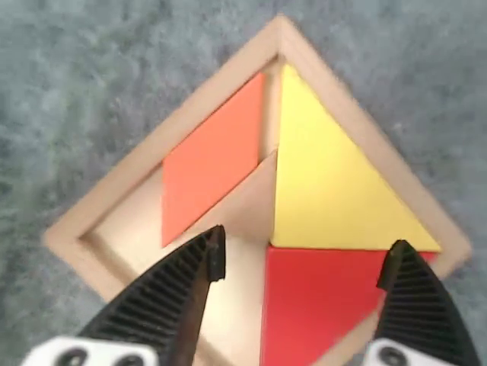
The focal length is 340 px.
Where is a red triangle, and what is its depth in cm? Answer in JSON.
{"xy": [319, 306], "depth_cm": 13.9}
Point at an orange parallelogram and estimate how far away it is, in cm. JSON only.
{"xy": [209, 168], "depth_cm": 13.5}
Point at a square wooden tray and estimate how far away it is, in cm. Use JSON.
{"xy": [138, 184], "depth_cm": 13.7}
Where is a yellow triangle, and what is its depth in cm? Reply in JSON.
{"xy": [327, 184], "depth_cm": 13.5}
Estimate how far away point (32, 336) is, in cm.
14.3
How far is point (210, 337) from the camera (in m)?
0.15
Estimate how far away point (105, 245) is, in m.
0.14
